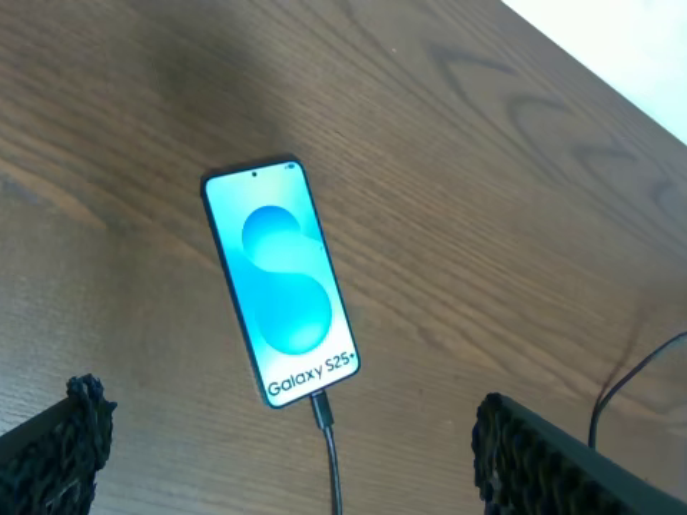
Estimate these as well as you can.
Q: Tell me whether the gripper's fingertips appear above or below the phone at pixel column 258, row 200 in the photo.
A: Below.
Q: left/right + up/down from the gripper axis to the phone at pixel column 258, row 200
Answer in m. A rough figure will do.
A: Left 0.02 m and down 0.03 m.
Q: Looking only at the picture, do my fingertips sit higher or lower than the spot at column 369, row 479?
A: Higher.
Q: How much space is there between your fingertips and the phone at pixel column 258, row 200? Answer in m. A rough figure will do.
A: 0.23 m.
